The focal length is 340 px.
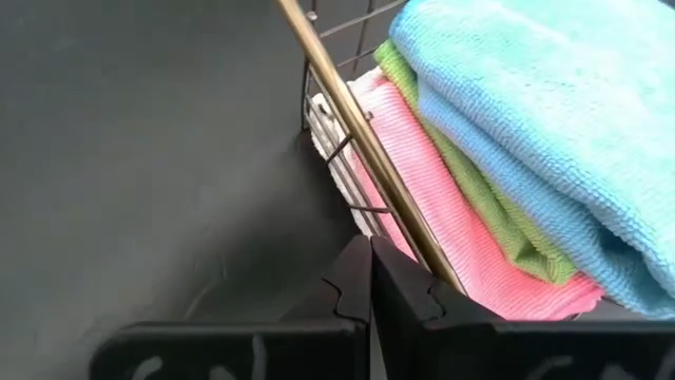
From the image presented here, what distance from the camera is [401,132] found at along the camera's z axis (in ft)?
0.457

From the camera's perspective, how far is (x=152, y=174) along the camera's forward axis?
178mm

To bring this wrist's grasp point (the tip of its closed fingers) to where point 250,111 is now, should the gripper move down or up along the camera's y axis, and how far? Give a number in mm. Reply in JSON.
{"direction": "up", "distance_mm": 66}

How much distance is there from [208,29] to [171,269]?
135 mm

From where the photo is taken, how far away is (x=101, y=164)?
0.173 metres

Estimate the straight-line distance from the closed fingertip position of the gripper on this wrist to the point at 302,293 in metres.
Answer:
0.095

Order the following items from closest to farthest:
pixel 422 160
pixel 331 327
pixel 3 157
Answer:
pixel 331 327, pixel 422 160, pixel 3 157

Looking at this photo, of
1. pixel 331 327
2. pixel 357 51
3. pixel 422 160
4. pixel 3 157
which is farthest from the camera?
pixel 357 51

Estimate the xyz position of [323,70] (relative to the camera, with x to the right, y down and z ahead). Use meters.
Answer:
(-0.005, -0.036, 0.099)

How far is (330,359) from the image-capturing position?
0.036 metres

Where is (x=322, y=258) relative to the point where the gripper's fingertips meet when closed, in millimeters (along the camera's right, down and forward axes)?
(-20, 18, 86)

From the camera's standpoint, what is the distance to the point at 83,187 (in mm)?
170

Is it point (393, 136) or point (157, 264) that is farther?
point (157, 264)

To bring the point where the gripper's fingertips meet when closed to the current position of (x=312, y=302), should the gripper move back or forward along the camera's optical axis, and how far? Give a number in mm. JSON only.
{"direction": "back", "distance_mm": 46}

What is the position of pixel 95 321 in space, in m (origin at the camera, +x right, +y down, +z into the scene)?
(-0.119, 0.062, 0.165)

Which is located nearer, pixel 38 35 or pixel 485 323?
pixel 485 323

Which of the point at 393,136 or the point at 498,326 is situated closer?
the point at 498,326

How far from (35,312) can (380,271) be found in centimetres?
17.4

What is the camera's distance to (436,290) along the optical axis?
69mm

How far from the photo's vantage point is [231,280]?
18.3 centimetres

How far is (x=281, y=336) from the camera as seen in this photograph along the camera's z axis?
0.035 meters

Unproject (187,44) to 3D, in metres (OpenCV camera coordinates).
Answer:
(-0.086, -0.083, 0.190)

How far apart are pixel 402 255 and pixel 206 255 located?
129 millimetres

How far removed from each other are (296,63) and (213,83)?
5.0cm

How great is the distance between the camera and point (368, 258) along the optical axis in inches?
3.44

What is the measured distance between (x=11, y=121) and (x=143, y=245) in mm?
86

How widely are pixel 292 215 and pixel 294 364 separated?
0.160m
